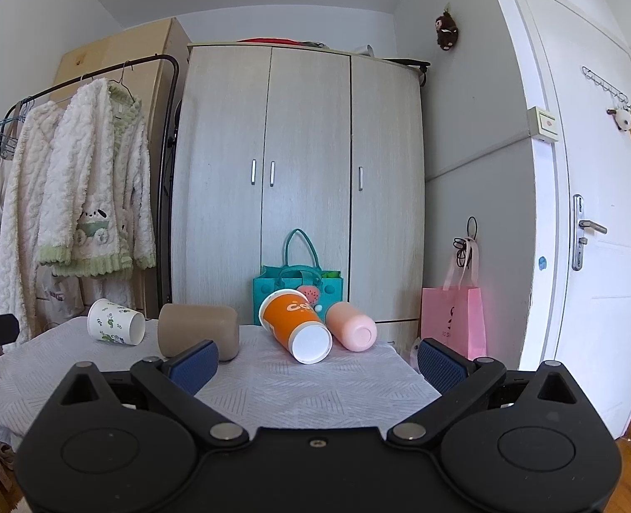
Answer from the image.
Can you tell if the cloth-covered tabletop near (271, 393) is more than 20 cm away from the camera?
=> Yes.
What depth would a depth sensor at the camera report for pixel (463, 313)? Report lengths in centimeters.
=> 88.0 cm.
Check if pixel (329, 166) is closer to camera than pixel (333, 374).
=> No.
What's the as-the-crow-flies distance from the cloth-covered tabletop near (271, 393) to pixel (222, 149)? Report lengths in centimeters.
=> 103.1 cm.
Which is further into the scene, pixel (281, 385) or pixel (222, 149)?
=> Pixel (222, 149).
